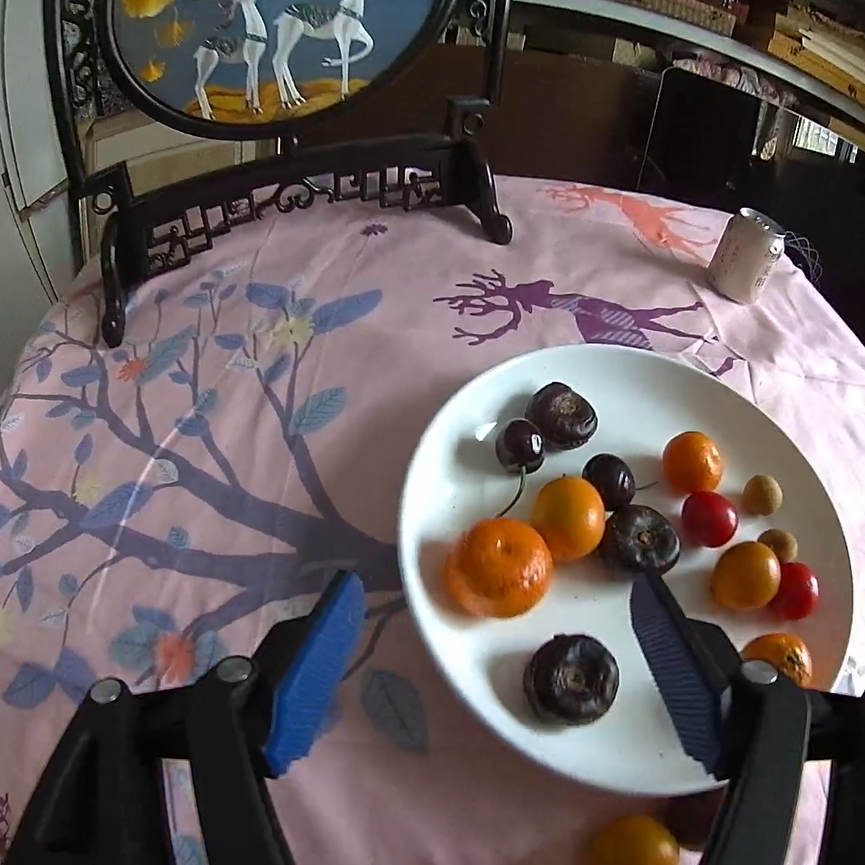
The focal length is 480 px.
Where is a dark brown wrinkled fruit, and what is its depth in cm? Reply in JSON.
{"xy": [565, 420], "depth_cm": 26.3}
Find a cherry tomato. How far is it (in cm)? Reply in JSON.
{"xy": [794, 602], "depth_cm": 20.5}
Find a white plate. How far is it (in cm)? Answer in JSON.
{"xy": [643, 395], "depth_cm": 29.6}
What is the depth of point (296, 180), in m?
0.35
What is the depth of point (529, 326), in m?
0.34
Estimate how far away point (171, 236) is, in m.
0.33
